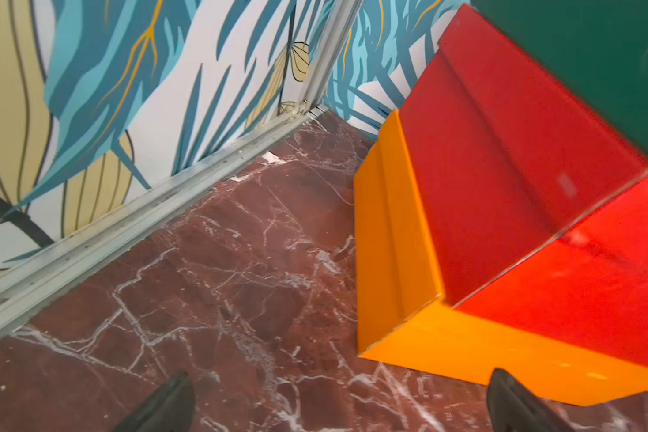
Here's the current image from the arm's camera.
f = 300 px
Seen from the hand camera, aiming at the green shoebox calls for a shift up.
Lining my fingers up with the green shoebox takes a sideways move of 13.7 cm right.
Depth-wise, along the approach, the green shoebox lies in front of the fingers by 9.4 cm.
